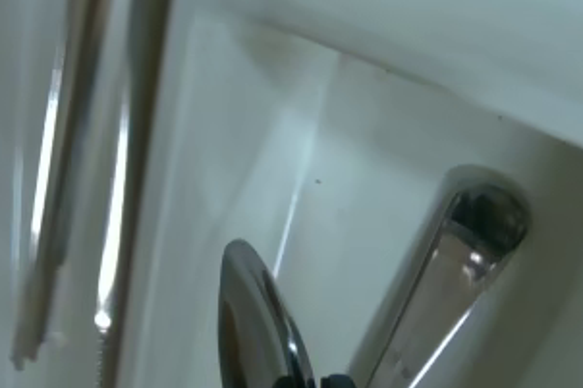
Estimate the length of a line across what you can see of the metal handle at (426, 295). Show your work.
True span ≈ 1.9 cm
Opposite edges: (399, 281), (466, 316)
Span in pixels = √((466 − 399)² + (316 − 281)²) = 76 px
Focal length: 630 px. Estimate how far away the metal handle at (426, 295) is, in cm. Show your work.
Depth = focal length × true span / span in pixels = 630 × 1.9 / 76 = 15.8 cm
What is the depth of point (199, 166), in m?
0.14
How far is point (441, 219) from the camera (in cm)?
15.7
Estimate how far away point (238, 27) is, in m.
0.12
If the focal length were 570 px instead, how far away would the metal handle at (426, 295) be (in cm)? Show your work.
Depth = focal length × true span / span in pixels = 570 × 1.9 / 76 = 14.2 cm
